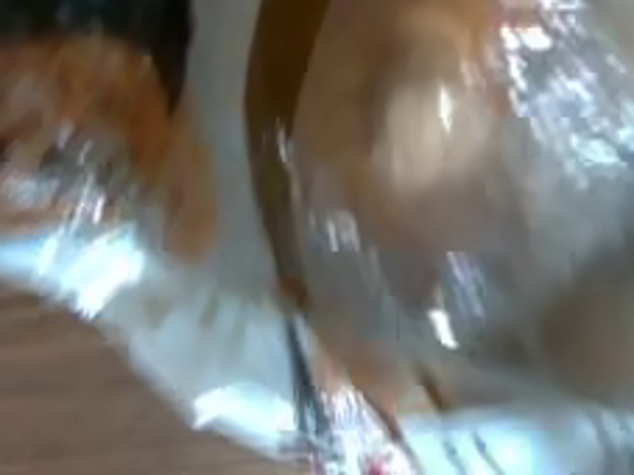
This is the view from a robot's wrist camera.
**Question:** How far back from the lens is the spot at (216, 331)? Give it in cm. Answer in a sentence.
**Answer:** That's 11.9 cm.

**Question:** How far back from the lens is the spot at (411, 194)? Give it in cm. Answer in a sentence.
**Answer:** That's 10.7 cm.

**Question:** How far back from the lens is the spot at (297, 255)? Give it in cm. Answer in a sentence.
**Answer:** That's 11.2 cm.

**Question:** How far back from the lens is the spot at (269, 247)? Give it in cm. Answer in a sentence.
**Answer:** That's 11.1 cm.

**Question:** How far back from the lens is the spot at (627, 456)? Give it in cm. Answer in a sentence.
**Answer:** That's 12.3 cm.

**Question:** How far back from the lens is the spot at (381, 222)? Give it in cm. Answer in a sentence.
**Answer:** That's 10.9 cm.

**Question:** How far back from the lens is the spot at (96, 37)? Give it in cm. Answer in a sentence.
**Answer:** It's about 9.7 cm away.

